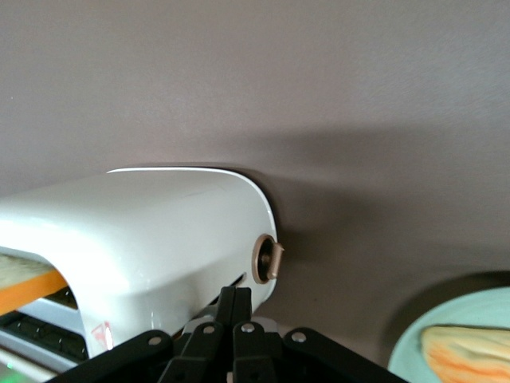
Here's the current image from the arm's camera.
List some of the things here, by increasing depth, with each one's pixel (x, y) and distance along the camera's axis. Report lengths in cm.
1. white toaster: [136, 250]; 15.5 cm
2. toy bread slice: [22, 281]; 17.0 cm
3. toy bread slice: [455, 354]; 21.0 cm
4. light green plate: [491, 307]; 21.6 cm

